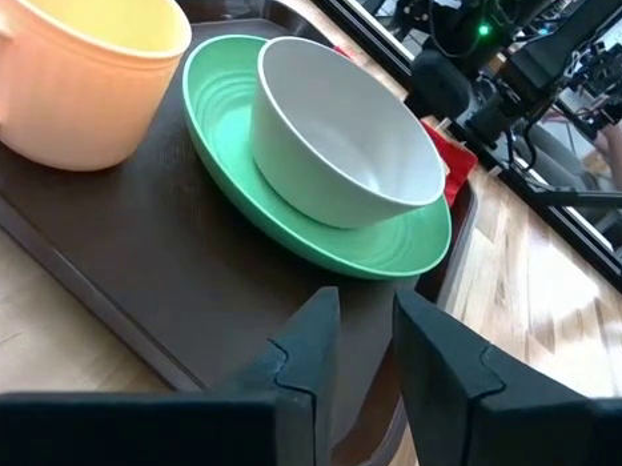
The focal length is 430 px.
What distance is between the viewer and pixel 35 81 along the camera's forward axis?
192mm

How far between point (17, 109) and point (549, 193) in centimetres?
69.0

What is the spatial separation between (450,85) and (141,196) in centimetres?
28.1

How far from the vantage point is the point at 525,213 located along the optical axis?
2.148 ft

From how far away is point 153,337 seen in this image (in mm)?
222

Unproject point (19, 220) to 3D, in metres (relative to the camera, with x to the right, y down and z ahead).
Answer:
(-0.132, -0.006, 0.201)

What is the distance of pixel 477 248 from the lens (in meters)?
0.49

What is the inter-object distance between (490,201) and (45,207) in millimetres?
541

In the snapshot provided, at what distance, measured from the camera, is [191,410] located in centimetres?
3.6

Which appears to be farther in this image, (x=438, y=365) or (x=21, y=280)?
(x=21, y=280)

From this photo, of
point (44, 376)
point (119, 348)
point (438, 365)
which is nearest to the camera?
point (438, 365)

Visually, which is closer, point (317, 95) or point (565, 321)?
point (317, 95)

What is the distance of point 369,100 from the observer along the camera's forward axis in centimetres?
40.0

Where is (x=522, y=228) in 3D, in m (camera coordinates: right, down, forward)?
(0.307, -0.007, 0.607)

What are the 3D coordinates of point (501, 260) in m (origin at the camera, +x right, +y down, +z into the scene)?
(0.229, 0.033, 0.505)

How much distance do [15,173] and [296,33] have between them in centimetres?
41.5

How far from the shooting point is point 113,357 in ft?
0.68

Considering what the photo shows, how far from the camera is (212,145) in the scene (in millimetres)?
317

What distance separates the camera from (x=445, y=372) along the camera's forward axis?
71mm

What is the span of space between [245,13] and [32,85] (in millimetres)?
372

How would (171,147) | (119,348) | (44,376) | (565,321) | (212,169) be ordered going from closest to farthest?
1. (44,376)
2. (119,348)
3. (212,169)
4. (171,147)
5. (565,321)

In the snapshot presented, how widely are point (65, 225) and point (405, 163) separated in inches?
10.45
